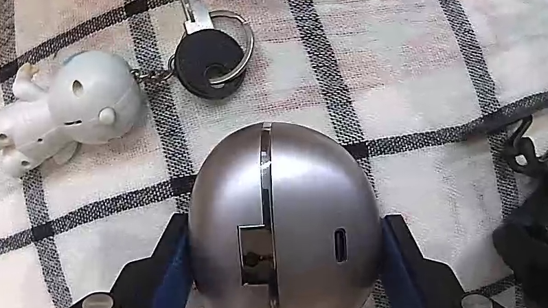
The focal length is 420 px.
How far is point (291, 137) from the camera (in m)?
0.106
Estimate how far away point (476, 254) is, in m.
0.129
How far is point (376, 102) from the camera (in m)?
0.132
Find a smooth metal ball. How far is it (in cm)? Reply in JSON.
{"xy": [280, 234], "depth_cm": 9.6}
